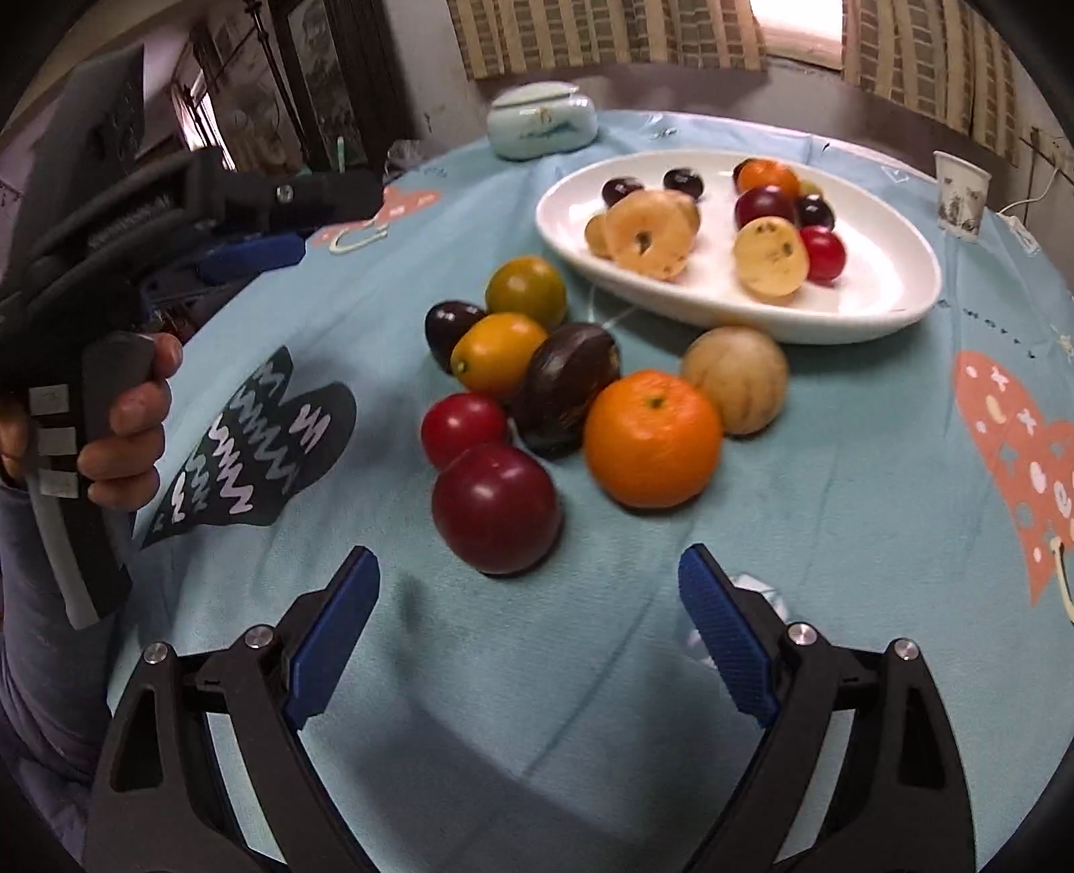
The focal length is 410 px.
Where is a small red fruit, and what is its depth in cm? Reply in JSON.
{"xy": [464, 428], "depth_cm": 14.0}
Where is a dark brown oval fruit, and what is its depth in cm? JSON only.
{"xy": [568, 387], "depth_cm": 12.8}
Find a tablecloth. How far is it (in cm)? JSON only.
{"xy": [840, 471], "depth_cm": 12.0}
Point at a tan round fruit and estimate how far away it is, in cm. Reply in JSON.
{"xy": [736, 378], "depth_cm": 12.4}
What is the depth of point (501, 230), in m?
0.279
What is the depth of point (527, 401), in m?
0.132
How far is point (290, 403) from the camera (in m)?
0.204
